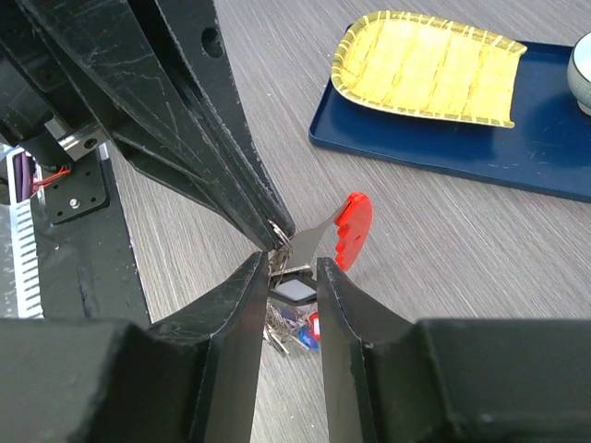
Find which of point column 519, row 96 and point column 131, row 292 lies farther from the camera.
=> point column 519, row 96
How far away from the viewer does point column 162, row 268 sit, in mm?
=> 376
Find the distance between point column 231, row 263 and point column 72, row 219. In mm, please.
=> 198
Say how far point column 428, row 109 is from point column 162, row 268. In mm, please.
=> 336
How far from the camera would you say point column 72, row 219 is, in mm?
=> 409
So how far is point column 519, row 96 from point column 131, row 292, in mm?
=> 489
